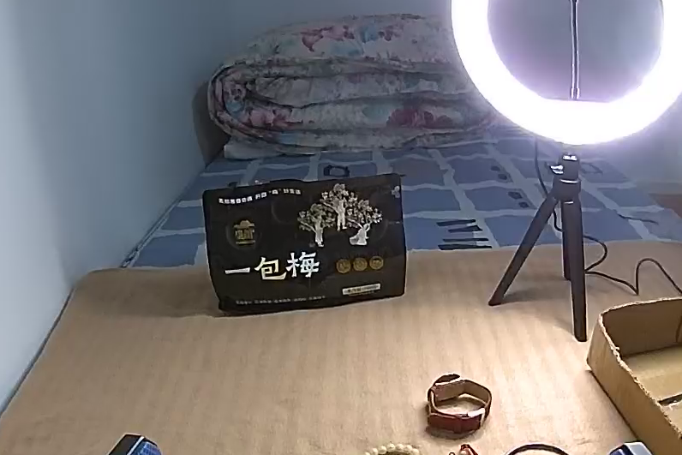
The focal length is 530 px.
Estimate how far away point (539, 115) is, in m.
0.50
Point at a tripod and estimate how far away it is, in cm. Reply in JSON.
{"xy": [574, 27], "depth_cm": 45.2}
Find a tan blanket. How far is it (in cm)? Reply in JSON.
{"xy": [223, 404], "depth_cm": 48.9}
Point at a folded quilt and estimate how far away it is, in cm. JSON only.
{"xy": [343, 87], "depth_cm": 119.5}
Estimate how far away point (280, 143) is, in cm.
123.0
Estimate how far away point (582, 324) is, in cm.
56.8
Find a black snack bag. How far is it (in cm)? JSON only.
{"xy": [306, 242], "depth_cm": 61.1}
